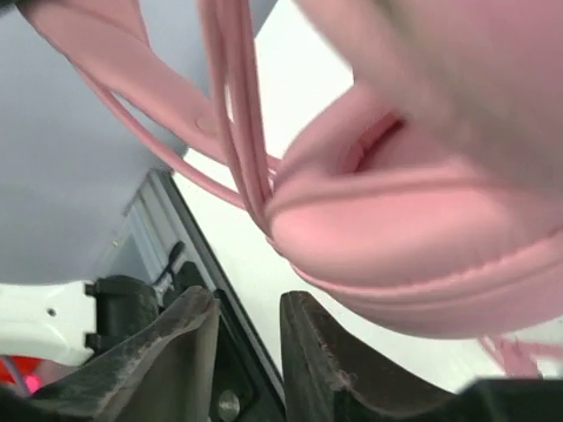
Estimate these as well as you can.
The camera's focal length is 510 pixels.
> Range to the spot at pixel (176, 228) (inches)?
25.4 inches
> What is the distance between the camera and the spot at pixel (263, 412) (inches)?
18.2 inches
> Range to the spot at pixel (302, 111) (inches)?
20.9 inches
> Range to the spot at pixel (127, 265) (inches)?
28.4 inches
